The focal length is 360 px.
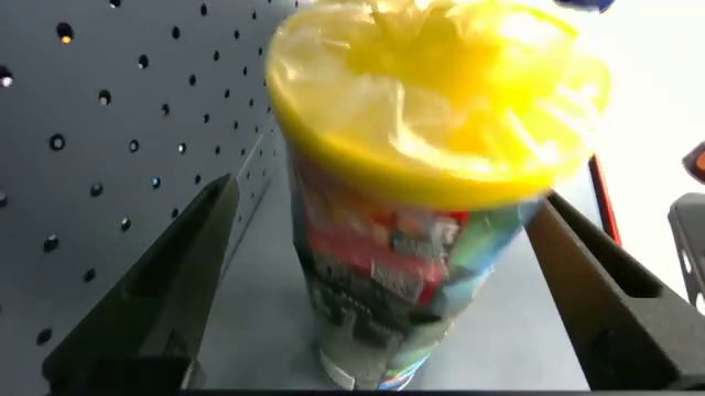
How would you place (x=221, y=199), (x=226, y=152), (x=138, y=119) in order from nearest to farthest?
(x=221, y=199)
(x=138, y=119)
(x=226, y=152)

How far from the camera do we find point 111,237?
155mm

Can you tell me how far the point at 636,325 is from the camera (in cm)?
7.3

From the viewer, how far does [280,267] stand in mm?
275

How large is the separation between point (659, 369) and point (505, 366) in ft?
0.594

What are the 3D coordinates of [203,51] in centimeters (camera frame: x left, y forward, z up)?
(7.7, 18.6, 8.0)

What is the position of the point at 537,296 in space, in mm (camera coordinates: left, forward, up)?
(-133, 257, -65)

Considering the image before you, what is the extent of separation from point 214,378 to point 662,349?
0.230 meters

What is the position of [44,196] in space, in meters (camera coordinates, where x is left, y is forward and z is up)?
(0.104, 0.121, 0.003)

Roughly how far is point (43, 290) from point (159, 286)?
0.083 metres

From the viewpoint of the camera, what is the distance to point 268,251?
0.933ft

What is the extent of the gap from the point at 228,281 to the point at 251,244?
0.034 metres

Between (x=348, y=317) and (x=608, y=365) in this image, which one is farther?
(x=348, y=317)

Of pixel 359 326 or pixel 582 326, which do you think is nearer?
pixel 582 326

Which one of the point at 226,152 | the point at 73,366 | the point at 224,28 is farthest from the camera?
the point at 226,152

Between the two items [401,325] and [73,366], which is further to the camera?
[401,325]

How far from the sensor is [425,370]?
0.229 meters

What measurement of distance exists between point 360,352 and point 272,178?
0.221 m

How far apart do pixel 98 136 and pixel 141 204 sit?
41 millimetres

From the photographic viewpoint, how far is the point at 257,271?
27.3 cm

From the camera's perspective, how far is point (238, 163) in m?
0.258

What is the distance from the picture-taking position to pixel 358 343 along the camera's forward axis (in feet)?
0.457

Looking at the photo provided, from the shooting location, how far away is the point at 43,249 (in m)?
0.125
